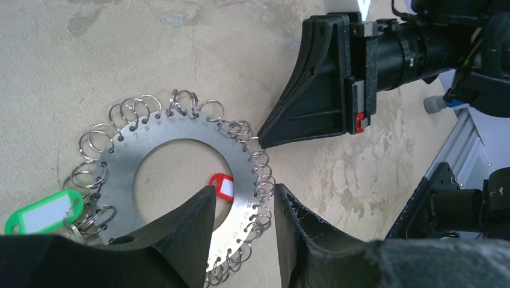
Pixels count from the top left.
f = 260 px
If only the right half of the picture were kept, would the green-tagged key @ (38, 219) be cropped out?
yes
Always grabbing the rightmost remaining item in view, which of the green-tagged key @ (38, 219) or the red-tagged key @ (222, 180) gets picked second?
the green-tagged key
Is it true that the green-tagged key @ (38, 219) is closer to the camera than the red-tagged key @ (222, 180)?
yes
